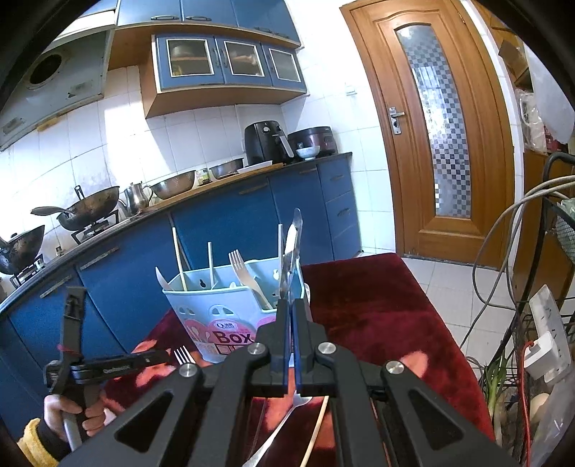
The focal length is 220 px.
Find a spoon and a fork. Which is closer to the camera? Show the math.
Spoon: at (288, 417), depth ~ 19.7 cm
Fork: at (244, 273), depth ~ 27.6 cm
Depths: 19.7 < 27.6
Closer: spoon
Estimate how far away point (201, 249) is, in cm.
76.7
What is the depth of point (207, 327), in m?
0.267
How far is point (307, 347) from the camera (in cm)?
8.0
